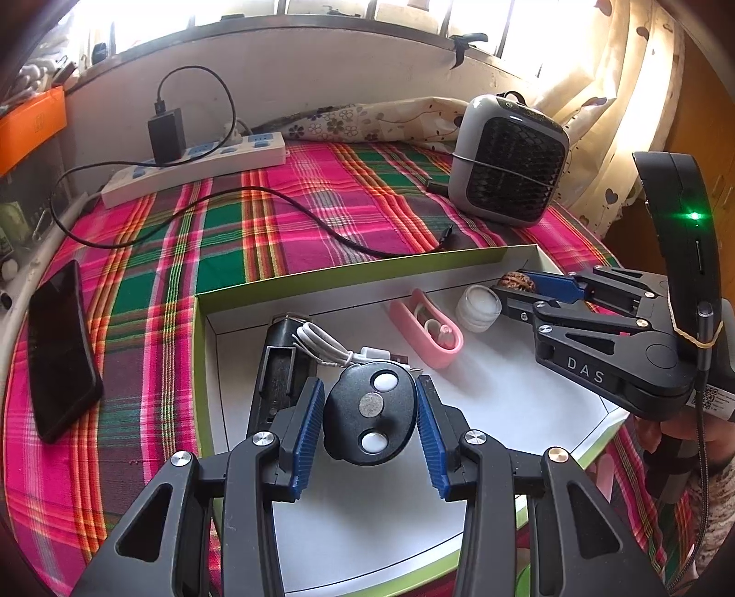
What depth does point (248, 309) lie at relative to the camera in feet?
0.466

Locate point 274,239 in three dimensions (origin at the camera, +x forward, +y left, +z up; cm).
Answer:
(20.6, 7.2, 5.6)

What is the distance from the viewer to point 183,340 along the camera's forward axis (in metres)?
0.144

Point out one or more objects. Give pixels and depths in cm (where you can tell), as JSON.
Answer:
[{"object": "white power strip", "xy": [193, 170], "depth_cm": 25.8}, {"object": "black phone", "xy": [60, 349]}, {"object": "box", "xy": [205, 368], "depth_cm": 11.4}, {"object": "black oval key fob", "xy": [368, 418], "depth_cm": 10.7}]

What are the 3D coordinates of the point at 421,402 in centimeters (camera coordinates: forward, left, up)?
(10.3, -2.1, -3.4)

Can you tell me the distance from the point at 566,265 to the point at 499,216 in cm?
9.7

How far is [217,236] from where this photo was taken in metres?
0.204

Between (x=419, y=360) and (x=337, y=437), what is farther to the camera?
(x=419, y=360)

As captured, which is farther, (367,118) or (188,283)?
(367,118)

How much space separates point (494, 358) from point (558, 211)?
0.357 meters

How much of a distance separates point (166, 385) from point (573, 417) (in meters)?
0.252

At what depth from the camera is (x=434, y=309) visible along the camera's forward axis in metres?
0.159

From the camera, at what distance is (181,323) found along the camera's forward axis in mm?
151

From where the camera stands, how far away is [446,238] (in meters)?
0.232

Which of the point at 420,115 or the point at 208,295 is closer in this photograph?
the point at 208,295

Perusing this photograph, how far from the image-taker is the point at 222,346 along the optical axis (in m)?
0.144

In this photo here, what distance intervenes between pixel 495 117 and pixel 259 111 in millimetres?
341

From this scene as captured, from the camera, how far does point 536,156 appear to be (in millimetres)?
208
